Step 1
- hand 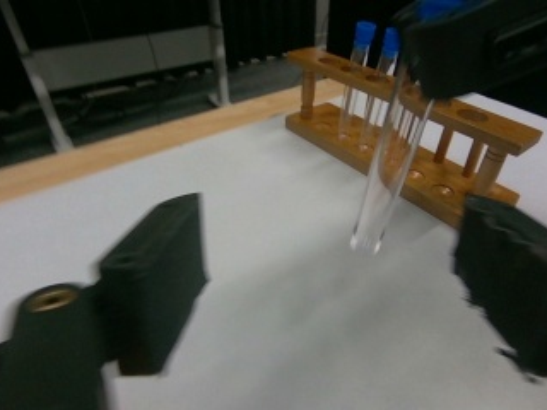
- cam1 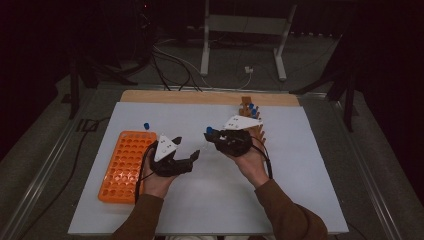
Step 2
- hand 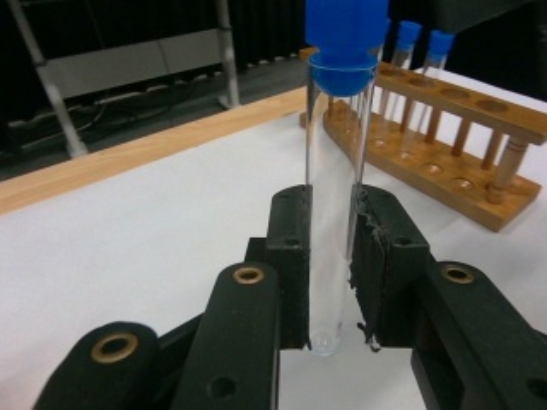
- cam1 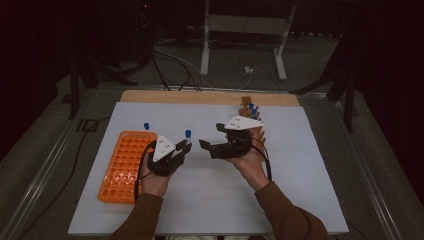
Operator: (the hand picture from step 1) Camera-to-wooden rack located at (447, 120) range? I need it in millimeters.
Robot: around 267 mm
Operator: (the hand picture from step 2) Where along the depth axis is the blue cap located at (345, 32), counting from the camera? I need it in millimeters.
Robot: around 52 mm
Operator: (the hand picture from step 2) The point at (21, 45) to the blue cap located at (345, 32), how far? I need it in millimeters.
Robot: around 2153 mm
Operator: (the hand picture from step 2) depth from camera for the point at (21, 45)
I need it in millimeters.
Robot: around 1737 mm
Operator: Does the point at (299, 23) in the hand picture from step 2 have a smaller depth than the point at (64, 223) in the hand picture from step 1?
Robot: no
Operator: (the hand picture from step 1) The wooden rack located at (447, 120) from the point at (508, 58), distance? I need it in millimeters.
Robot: around 184 mm
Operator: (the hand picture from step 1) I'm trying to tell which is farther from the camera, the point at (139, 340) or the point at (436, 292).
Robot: the point at (436, 292)
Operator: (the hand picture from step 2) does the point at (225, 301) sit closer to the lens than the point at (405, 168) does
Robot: yes
